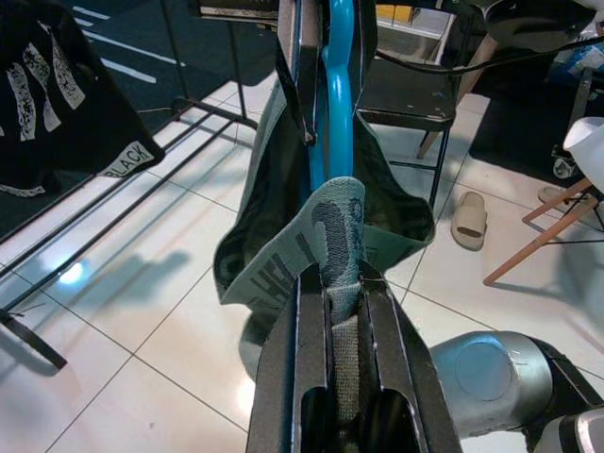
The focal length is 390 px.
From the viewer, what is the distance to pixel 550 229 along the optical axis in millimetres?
975

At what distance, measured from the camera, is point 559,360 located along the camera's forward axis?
0.320m

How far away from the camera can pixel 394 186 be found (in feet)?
0.506

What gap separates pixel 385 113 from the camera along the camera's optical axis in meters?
1.092

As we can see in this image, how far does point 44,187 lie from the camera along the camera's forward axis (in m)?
0.886

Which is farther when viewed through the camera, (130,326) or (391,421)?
(130,326)

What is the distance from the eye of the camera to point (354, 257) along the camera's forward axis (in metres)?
0.092

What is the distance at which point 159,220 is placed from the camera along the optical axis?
1.260 meters

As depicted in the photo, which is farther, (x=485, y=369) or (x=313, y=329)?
(x=485, y=369)

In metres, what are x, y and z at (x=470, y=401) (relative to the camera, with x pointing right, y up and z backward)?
(0.137, -0.146, -0.314)

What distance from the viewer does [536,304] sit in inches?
44.25

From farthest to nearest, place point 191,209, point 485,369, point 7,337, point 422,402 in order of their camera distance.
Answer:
point 191,209
point 7,337
point 485,369
point 422,402

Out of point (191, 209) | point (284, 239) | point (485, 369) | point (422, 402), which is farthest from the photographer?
point (191, 209)

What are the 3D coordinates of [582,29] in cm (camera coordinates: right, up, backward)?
(17.3, 12.2, -23.7)

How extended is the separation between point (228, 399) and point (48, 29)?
83.2 centimetres

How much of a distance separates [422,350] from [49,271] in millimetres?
1264

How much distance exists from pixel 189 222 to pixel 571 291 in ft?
3.982

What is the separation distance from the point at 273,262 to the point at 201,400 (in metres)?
0.874

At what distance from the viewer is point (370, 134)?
0.499ft

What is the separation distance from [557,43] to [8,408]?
1.149 meters

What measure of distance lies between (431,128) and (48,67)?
934mm

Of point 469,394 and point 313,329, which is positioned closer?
point 313,329

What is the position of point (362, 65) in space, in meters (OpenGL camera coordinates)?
(0.019, 0.053, -0.127)
